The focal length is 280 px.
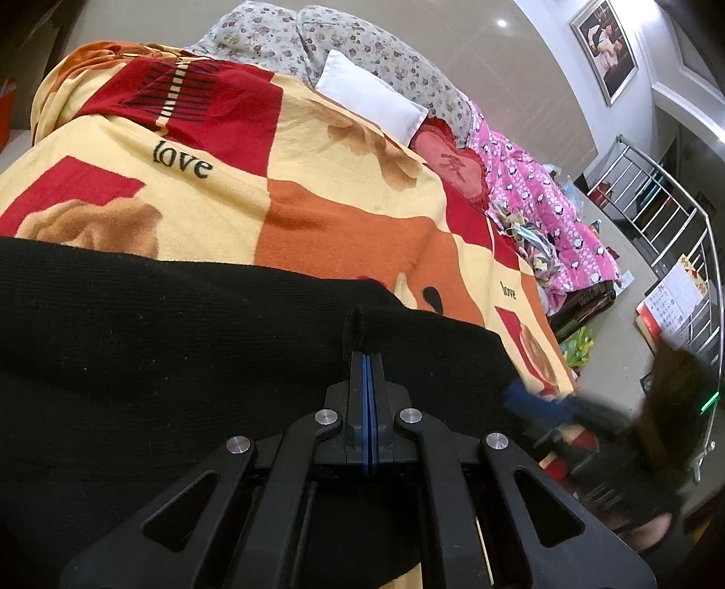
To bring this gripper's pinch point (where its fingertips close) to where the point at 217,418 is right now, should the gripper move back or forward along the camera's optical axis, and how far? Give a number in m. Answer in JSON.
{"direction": "back", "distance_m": 0.044}

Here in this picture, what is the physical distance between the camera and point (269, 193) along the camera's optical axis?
0.203 m

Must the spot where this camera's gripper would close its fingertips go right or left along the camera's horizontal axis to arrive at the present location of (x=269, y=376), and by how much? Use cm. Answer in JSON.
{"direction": "left", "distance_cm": 3.6}

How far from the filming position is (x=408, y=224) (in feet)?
0.985

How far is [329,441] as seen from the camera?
7.2cm

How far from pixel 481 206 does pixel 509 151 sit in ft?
1.822

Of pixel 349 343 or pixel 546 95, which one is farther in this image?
pixel 546 95

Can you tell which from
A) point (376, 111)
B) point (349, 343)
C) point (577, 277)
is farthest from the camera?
point (577, 277)

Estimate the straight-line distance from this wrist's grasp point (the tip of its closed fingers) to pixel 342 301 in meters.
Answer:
0.036

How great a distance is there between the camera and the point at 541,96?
114.0 cm

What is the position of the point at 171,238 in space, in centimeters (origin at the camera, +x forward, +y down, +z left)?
(12.5, -3.2, 10.2)

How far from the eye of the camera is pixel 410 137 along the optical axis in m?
0.855

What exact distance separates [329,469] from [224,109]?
0.320 m

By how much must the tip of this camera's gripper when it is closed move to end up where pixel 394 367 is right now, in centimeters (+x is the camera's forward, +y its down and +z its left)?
(0.8, 0.2, -1.9)

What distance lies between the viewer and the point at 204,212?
0.151 m

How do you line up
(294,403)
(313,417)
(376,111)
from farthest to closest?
(376,111)
(294,403)
(313,417)

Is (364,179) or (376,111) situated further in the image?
(376,111)

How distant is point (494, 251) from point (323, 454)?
47.2cm

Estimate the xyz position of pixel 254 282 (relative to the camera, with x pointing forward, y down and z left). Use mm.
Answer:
(124, -6, 49)

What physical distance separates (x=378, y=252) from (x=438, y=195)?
0.608 ft

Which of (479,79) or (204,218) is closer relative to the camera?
(204,218)

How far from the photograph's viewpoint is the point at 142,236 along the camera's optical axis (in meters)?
0.113

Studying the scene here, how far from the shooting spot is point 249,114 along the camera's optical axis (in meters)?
0.236

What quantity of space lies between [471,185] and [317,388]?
3.467 feet

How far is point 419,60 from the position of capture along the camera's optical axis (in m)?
0.752

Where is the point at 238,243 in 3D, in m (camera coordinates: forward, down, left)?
(0.156, -0.032, 0.073)

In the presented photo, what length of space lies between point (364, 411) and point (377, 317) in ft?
0.210
